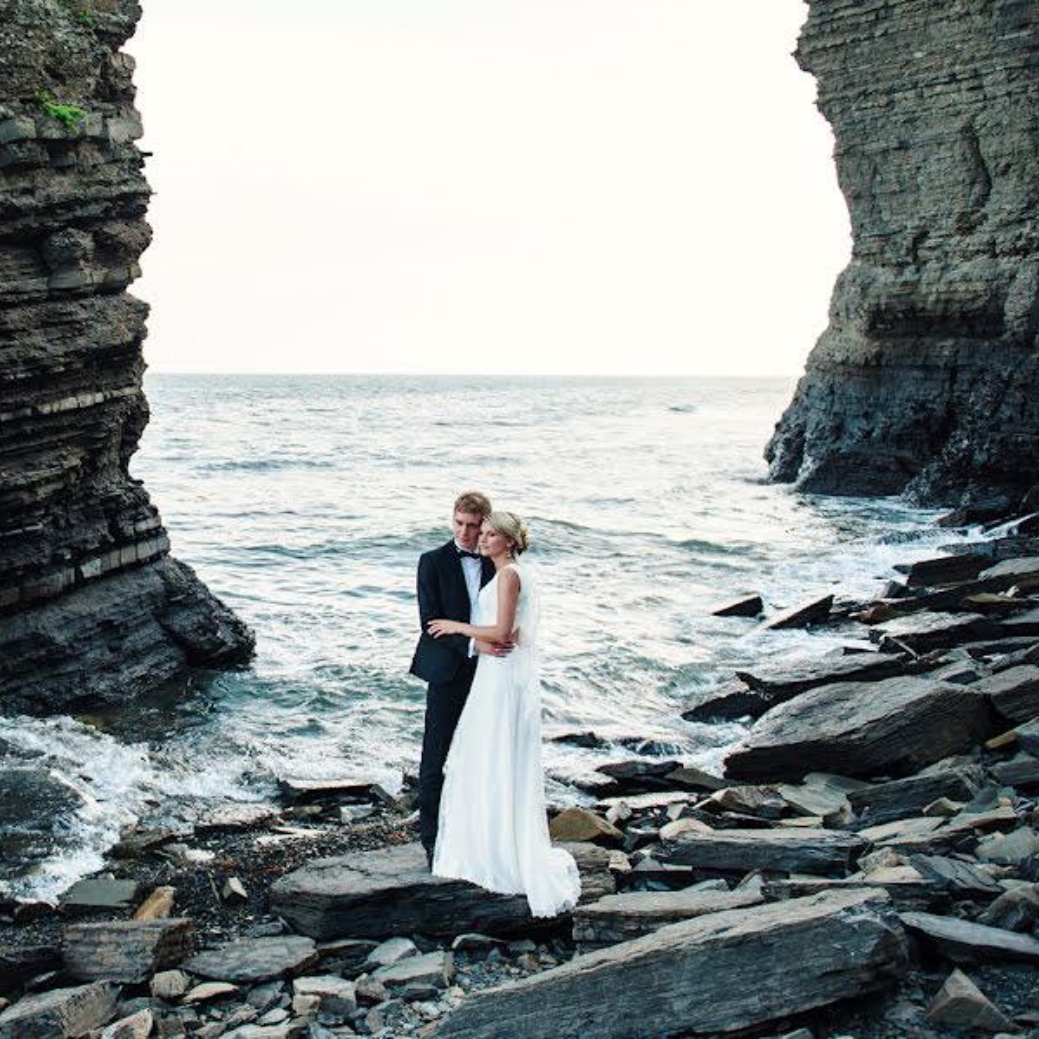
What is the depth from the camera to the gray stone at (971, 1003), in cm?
528.5
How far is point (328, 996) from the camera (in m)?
6.723
